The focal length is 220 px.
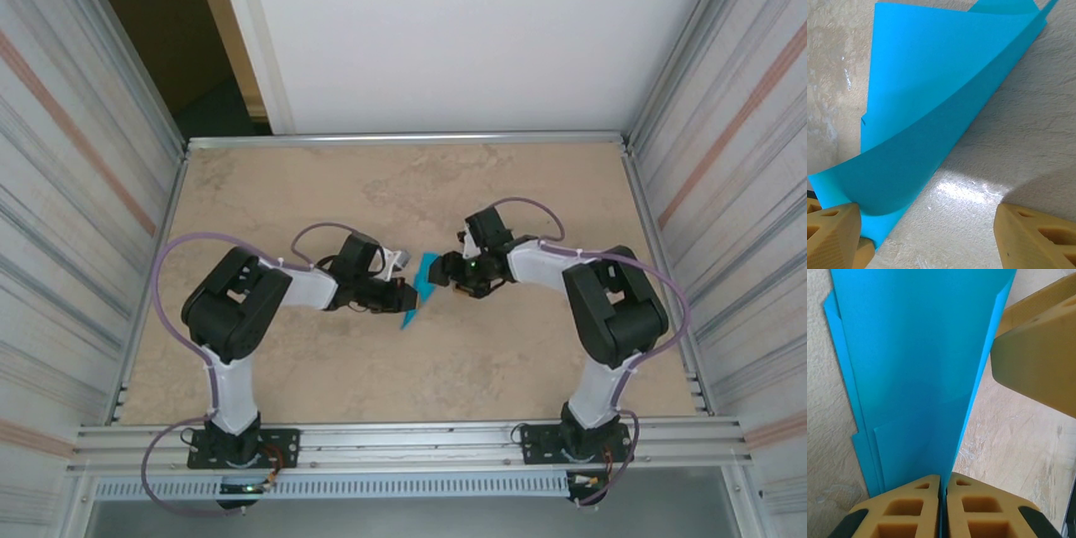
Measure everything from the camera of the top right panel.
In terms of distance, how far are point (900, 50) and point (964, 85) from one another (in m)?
0.038

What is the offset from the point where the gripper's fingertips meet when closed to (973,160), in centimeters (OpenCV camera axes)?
(1.9, -2.2, 0.1)

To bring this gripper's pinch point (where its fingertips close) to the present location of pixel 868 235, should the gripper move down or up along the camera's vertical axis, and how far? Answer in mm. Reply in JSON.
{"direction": "down", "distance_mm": 26}

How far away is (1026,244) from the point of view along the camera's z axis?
70 mm

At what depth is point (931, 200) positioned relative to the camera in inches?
4.46

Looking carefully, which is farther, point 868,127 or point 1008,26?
point 868,127

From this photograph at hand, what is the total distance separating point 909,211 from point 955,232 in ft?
0.096

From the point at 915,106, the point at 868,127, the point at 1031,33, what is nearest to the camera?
the point at 1031,33

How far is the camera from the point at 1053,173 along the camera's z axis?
79 mm

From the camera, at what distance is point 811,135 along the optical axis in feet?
0.536

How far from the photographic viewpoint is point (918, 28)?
0.091 m

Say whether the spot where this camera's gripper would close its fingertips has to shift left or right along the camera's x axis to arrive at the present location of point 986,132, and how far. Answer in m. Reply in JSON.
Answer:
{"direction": "right", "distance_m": 0.023}

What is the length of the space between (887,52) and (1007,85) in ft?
0.189

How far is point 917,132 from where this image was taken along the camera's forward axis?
0.271 feet

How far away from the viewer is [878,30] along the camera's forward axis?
0.334ft

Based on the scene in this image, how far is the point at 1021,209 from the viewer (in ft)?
0.283

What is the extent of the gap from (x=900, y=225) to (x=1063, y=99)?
108 mm

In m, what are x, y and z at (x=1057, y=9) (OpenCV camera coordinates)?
(0.034, -0.037, 0.067)

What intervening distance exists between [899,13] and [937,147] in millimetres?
60

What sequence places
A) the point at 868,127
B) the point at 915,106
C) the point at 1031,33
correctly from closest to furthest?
the point at 1031,33, the point at 915,106, the point at 868,127

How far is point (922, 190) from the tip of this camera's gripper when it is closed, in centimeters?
2.1

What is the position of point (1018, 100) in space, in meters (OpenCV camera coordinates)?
(0.027, -0.012, 0.079)

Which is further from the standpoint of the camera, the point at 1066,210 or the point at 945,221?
the point at 945,221

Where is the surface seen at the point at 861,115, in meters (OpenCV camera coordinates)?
(-0.047, -0.011, 0.126)

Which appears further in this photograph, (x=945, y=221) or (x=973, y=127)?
(x=945, y=221)

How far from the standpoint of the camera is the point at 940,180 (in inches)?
4.21

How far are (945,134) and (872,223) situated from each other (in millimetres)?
70
